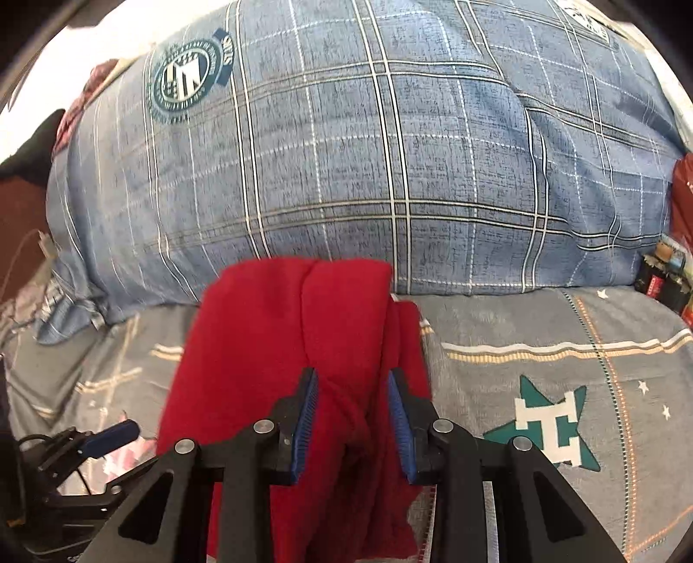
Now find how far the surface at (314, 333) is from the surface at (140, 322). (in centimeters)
About 35.6 cm apart.

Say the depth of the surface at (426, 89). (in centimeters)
That's 19.1 cm.

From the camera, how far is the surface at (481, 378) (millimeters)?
193 mm.

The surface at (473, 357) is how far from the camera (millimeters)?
Its depth is about 211 mm.

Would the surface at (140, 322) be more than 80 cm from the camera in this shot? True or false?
false

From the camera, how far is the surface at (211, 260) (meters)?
It's 0.309 m away.

